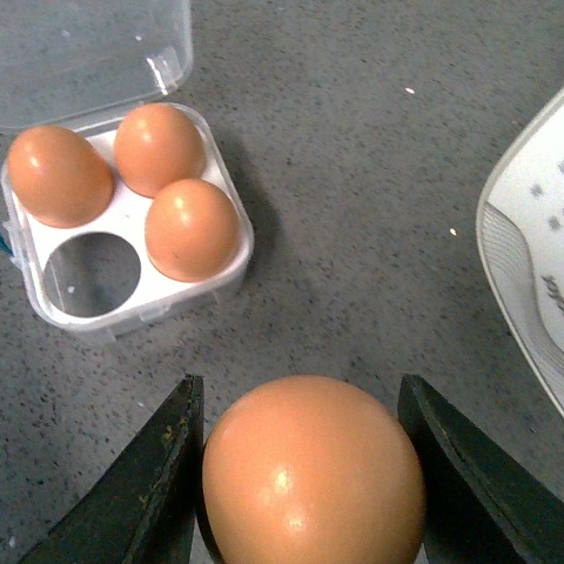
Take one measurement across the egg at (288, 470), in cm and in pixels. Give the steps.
Actual size ≈ 3.7 cm
Edges: (202, 470), (420, 470)
Apparent size = 420 - 202 = 218 px
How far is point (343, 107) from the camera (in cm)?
29.2
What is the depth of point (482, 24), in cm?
32.5
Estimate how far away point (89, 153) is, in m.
0.211
